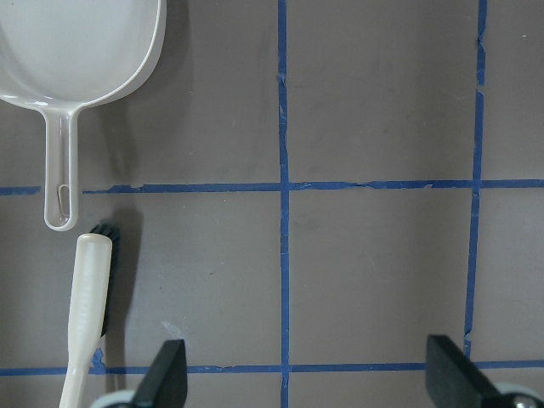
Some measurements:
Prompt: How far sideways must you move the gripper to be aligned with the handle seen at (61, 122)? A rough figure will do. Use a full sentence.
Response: The horizontal offset in the image from the tool tip to the handle seen at (61, 122) is 23 cm to the left.

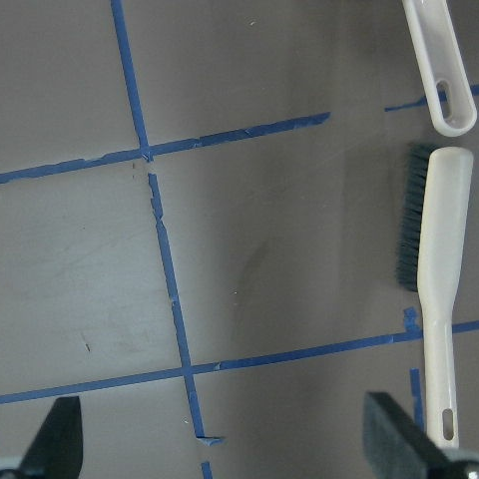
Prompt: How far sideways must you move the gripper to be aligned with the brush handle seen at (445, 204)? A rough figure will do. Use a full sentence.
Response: The horizontal offset in the image from the tool tip to the brush handle seen at (445, 204) is 22 cm to the right.

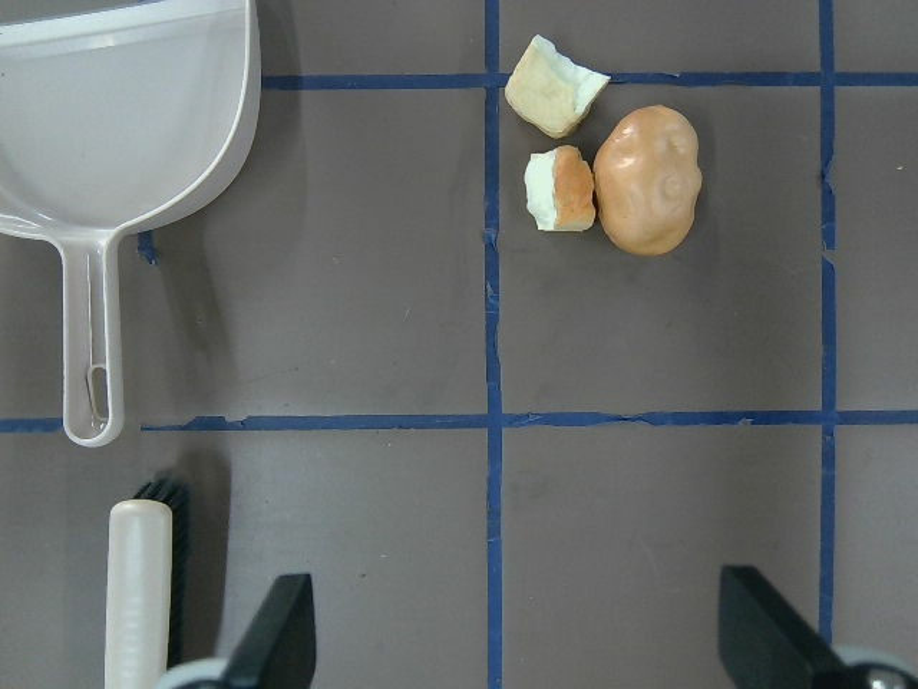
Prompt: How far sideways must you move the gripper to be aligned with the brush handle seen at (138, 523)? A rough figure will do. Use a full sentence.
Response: The horizontal offset in the image from the tool tip to the brush handle seen at (138, 523) is 22 cm to the left.

